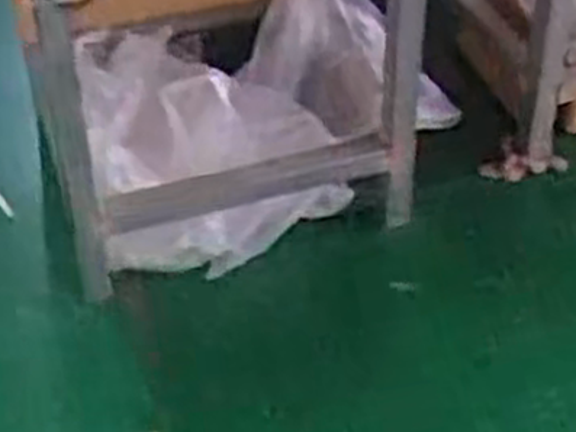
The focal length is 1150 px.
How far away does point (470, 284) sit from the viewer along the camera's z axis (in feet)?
5.93

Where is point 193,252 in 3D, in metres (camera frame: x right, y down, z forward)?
(-0.142, 0.055, 1.732)

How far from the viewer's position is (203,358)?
69.82 inches

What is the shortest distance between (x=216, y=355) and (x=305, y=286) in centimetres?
17.3

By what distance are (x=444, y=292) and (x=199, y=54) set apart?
619mm

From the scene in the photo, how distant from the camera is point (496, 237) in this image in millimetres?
1860

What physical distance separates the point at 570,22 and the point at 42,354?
3.351 feet

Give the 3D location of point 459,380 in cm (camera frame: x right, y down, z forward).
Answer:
(25.2, 24.2, 173.7)

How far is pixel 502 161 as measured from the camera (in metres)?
1.94

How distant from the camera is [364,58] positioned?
198.1cm

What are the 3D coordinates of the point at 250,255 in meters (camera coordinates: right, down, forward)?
(-0.059, 0.060, 1.770)

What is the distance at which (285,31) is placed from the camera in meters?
1.96

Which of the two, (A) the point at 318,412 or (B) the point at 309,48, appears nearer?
(A) the point at 318,412

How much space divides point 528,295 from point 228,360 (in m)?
0.47

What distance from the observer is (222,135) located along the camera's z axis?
1.74 metres

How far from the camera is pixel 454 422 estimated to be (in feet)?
5.63

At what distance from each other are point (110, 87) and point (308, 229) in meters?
0.38

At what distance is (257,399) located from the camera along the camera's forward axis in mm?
1748

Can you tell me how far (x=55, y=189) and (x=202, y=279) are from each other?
0.28 meters

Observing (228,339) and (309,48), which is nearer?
(228,339)
